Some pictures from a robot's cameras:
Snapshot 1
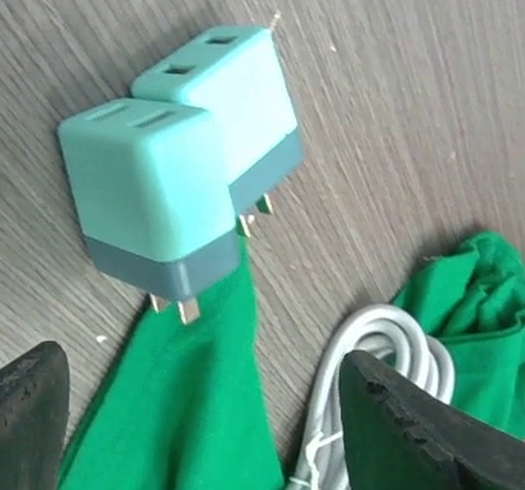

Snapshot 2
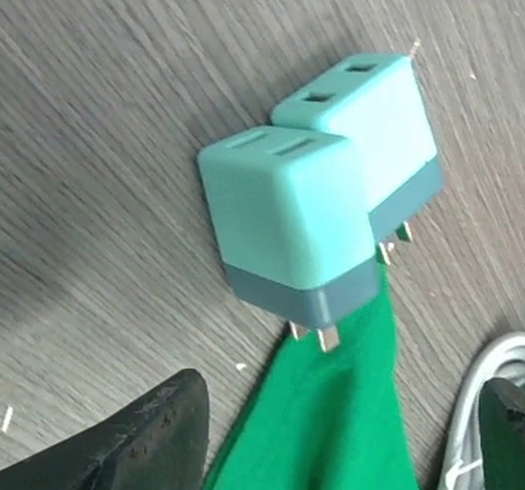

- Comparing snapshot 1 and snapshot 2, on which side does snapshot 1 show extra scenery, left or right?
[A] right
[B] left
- A
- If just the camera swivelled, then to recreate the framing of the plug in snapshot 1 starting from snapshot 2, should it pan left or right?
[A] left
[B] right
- B
